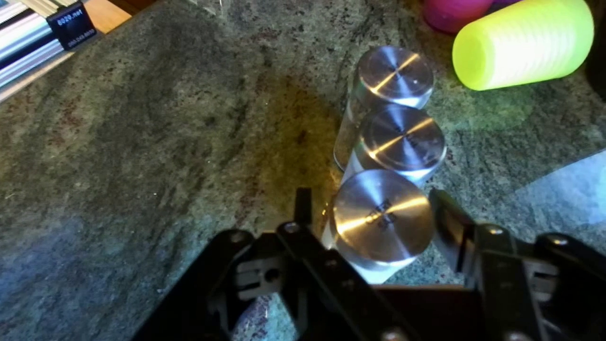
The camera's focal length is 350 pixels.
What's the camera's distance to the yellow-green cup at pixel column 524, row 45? Roughly 278 mm
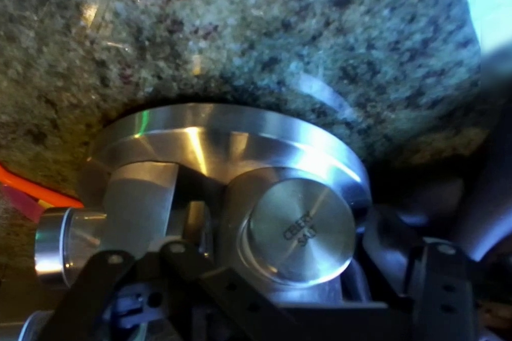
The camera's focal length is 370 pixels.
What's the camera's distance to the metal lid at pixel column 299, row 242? Roughly 154 mm
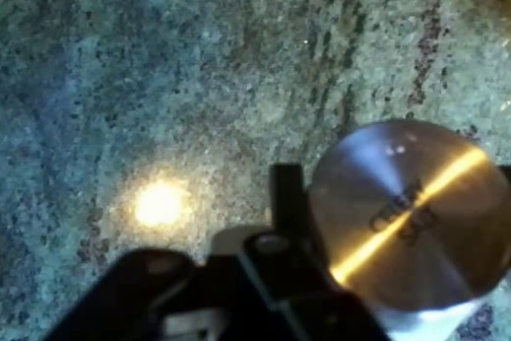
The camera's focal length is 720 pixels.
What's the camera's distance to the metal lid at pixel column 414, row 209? Roughly 144 mm
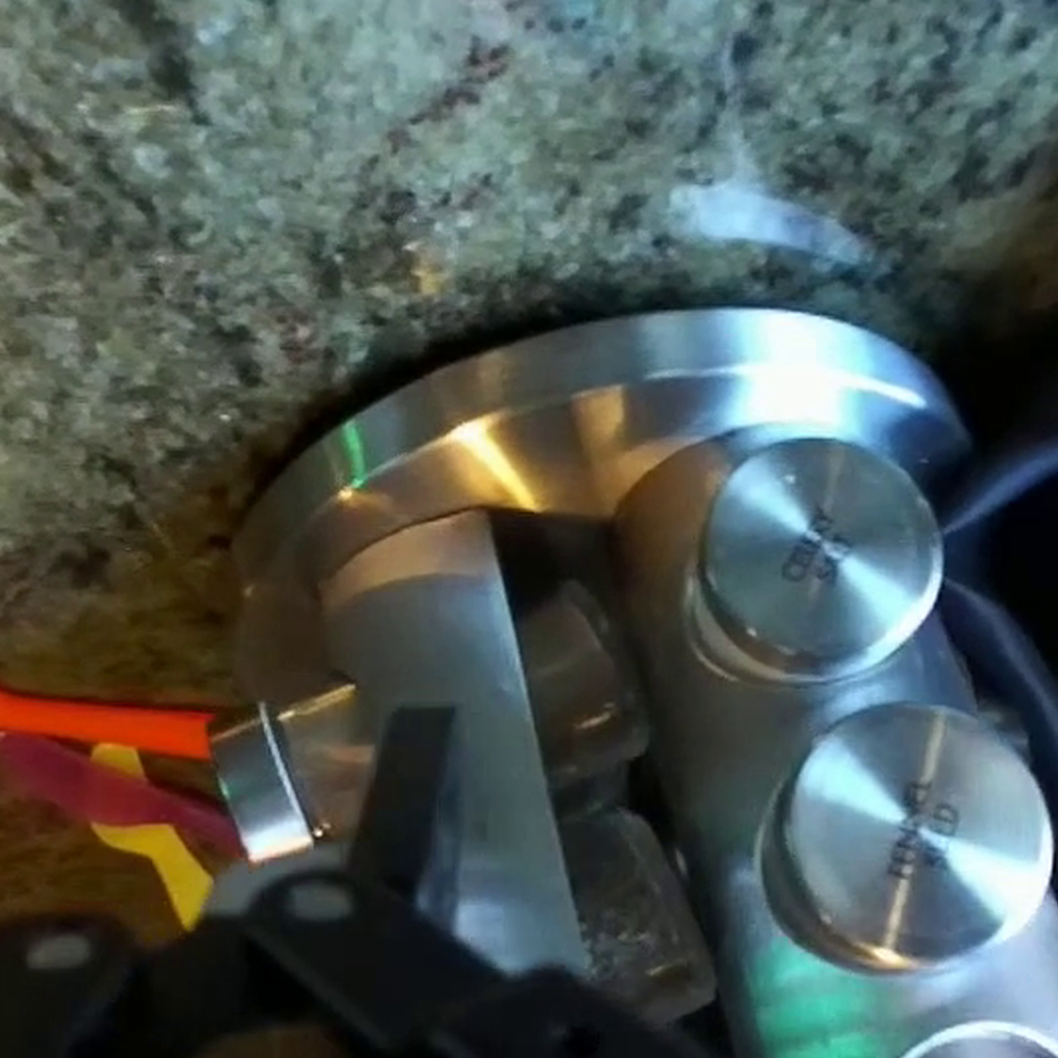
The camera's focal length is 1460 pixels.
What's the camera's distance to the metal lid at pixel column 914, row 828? Roughly 245 mm
